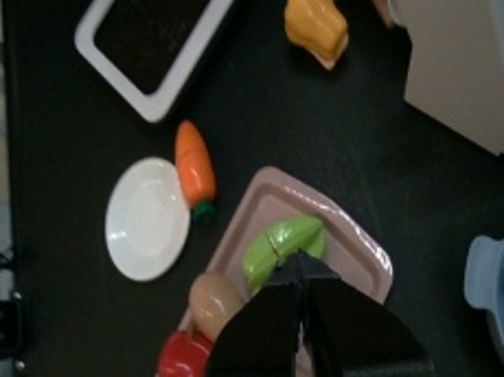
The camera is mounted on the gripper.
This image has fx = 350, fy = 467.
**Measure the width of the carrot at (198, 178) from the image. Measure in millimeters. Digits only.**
30

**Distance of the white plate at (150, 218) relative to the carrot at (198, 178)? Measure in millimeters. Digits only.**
77

